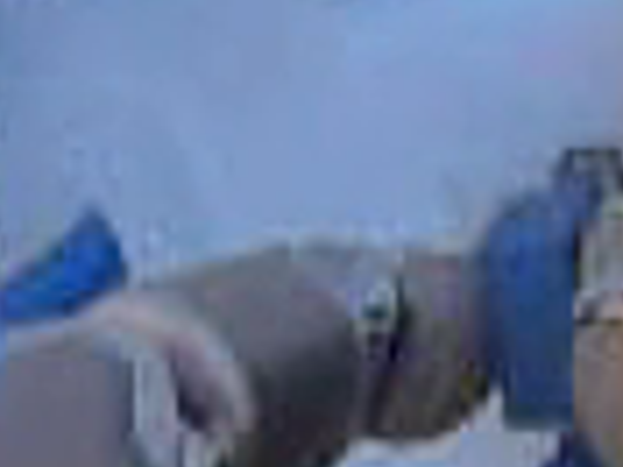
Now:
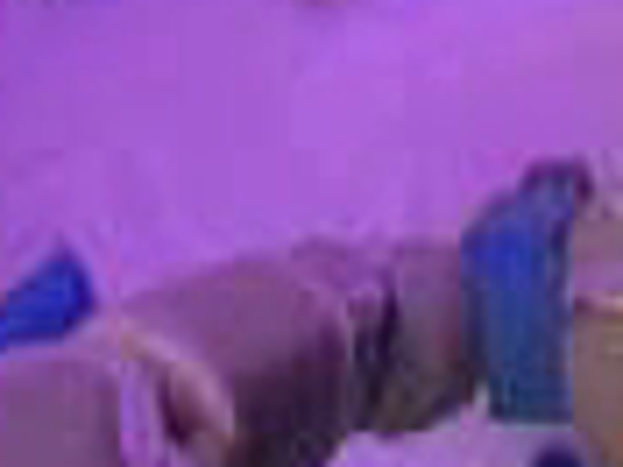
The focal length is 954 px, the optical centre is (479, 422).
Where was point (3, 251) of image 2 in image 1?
[30, 214]
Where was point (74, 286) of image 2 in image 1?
[101, 250]
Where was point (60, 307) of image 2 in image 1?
[82, 277]
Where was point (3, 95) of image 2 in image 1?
[31, 60]
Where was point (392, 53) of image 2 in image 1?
[430, 32]
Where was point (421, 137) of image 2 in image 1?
[457, 117]
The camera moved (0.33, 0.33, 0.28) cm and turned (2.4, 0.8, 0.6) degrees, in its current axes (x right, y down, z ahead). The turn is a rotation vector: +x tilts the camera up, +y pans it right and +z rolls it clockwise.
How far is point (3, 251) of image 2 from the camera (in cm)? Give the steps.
Same point in image 1: (30, 214)
Lens distortion: too large to triangulate
Depth ≈ 27.8 cm
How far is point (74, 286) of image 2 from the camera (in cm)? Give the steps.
Same point in image 1: (101, 250)
Lens distortion: too large to triangulate
Depth ≈ 23.3 cm
